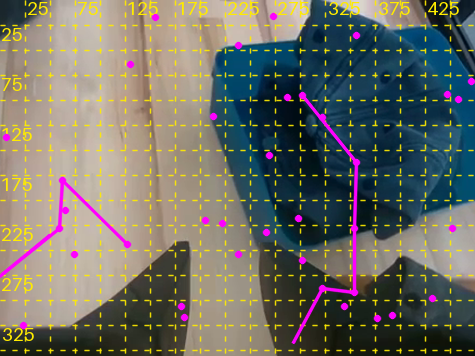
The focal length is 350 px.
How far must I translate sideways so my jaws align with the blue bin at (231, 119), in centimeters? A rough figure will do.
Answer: 2 centimetres right
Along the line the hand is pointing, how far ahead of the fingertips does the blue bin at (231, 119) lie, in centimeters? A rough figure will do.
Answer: 21 centimetres
